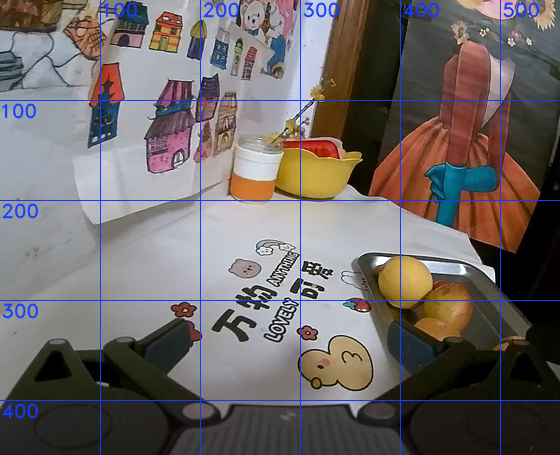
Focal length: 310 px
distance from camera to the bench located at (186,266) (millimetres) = 315
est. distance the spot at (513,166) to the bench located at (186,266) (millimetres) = 1015
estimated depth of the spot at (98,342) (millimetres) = 190
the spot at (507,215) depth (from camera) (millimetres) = 845
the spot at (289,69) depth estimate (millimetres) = 657
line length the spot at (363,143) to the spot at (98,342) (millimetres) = 904
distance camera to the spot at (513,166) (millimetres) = 788
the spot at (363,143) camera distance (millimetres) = 923
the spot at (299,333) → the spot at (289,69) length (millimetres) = 614
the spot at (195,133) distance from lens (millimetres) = 382
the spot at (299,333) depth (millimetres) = 253
